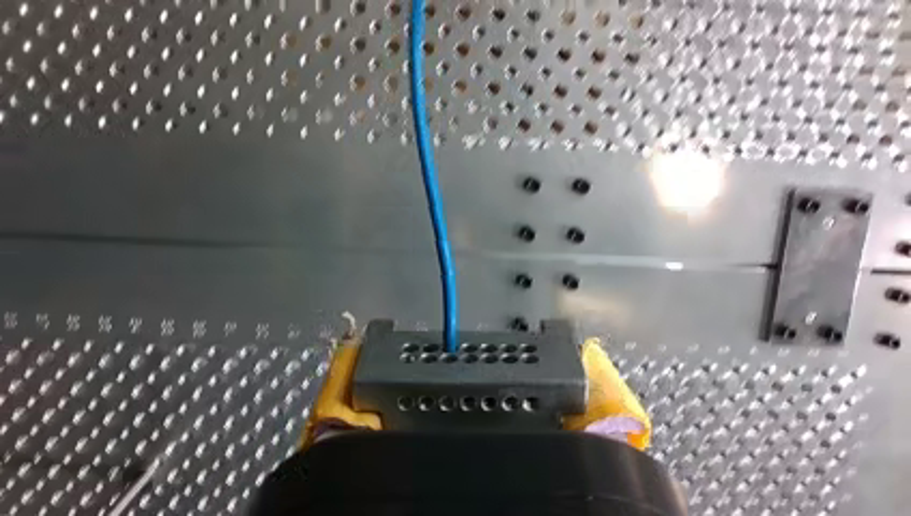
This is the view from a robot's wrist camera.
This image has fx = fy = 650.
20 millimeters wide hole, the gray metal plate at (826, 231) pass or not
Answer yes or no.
No
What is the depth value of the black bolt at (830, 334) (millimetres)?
415 millimeters
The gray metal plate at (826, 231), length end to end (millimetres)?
96 millimeters
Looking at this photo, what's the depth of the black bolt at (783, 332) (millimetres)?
416 millimeters
